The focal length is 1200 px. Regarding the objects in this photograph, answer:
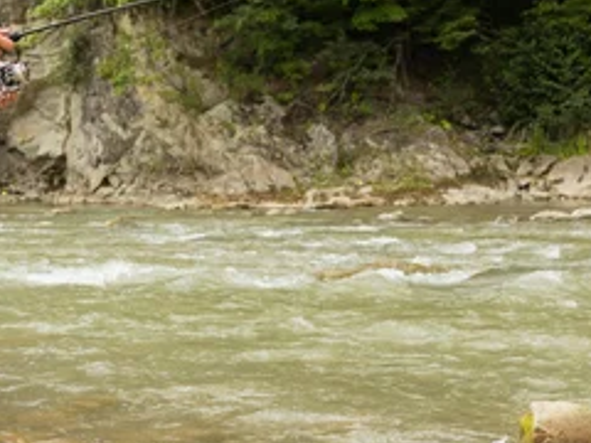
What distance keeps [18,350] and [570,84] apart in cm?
1579

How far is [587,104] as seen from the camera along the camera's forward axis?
2047cm

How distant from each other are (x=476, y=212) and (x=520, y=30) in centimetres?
660

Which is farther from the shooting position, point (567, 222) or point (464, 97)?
point (464, 97)

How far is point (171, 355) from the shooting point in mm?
6359

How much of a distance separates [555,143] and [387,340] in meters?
14.5

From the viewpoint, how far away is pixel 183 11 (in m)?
21.3

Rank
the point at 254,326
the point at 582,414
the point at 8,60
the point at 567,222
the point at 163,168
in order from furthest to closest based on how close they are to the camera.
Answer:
the point at 163,168 → the point at 567,222 → the point at 254,326 → the point at 582,414 → the point at 8,60

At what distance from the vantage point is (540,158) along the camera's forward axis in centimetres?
2041

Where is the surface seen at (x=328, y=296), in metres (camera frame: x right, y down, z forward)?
(0.23, 0.52, 8.33)

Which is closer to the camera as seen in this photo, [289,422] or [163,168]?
[289,422]

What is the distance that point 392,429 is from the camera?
4807 mm

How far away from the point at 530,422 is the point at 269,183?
1540 cm

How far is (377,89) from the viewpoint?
70.8 feet

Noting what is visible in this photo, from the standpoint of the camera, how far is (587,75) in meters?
20.7

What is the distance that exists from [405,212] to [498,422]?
442 inches

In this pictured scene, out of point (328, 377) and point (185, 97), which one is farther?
point (185, 97)

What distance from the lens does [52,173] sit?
2202cm

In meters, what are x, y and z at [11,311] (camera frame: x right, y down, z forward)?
(-1.86, 0.59, 7.87)

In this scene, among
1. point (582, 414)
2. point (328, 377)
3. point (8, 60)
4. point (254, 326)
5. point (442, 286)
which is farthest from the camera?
point (442, 286)

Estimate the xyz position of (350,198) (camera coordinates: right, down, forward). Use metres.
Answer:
(0.85, -0.36, 18.38)

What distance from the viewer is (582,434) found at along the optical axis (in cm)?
436

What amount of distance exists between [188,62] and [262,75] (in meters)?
1.35
